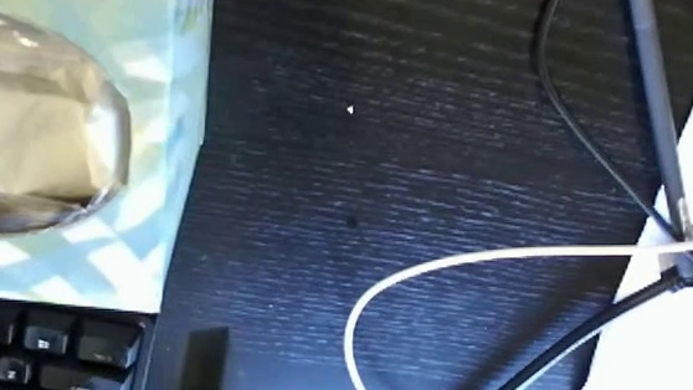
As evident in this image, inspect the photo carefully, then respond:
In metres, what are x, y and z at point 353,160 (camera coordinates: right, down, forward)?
(0.003, -0.014, 0.394)

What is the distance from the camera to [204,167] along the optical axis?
392mm

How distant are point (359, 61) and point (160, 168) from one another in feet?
0.472

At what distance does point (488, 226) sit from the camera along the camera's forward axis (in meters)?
0.412

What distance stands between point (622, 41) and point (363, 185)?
12.0cm

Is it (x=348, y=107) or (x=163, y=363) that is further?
(x=163, y=363)

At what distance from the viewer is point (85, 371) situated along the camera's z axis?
0.399m

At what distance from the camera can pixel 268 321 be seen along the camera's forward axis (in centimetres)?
43.1

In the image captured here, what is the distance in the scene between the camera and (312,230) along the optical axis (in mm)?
410

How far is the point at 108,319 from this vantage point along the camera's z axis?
40.2 cm

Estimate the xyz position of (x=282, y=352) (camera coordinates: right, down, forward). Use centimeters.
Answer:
(-3.1, 7.7, 44.0)

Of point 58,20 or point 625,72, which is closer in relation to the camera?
point 58,20

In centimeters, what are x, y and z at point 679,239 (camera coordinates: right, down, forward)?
(14.3, 1.9, 39.8)

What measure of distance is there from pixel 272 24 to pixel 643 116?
160 mm

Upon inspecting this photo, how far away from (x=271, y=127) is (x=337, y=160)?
32 millimetres

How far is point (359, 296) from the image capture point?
42.7 centimetres

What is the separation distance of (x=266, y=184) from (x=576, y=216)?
139mm

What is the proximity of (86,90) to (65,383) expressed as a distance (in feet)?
0.665

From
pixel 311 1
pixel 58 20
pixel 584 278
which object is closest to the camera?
pixel 58 20

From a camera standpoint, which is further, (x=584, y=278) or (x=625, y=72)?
(x=584, y=278)

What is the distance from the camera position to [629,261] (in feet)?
1.390

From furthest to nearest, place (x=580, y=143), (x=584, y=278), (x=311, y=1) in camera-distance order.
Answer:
(x=584, y=278) > (x=580, y=143) > (x=311, y=1)

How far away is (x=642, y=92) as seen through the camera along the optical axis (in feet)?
1.267
